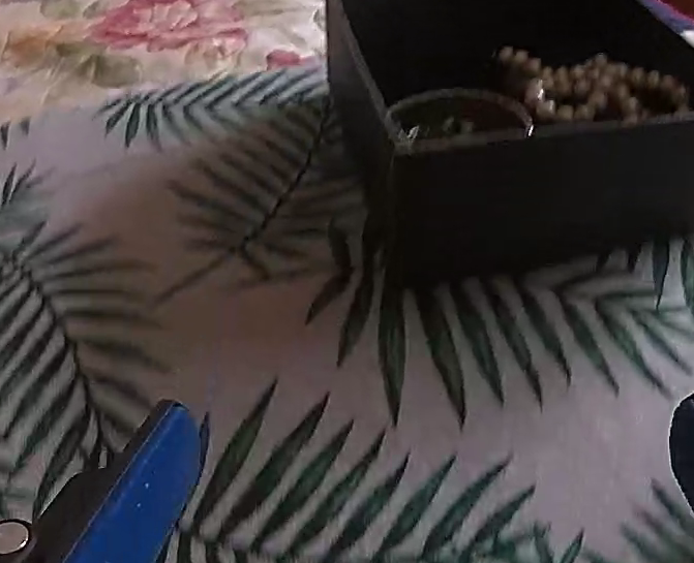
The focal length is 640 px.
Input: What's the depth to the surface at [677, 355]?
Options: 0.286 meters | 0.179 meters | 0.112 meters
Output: 0.179 meters
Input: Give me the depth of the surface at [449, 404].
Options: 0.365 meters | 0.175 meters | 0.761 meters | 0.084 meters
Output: 0.175 meters
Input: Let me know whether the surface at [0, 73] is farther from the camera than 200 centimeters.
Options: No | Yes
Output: No
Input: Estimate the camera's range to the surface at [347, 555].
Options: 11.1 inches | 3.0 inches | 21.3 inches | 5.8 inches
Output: 5.8 inches
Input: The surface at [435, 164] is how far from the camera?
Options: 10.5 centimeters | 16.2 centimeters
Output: 16.2 centimeters
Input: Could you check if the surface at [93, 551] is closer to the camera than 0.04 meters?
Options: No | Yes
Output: No
